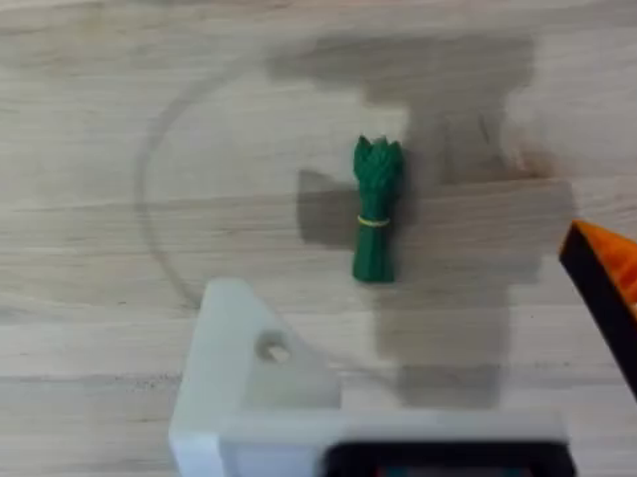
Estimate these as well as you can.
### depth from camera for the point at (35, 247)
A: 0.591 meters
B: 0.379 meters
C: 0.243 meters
B: 0.379 meters

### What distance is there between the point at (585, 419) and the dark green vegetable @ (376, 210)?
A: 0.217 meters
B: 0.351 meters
A: 0.217 meters

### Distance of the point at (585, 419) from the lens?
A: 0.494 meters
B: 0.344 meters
B: 0.344 meters

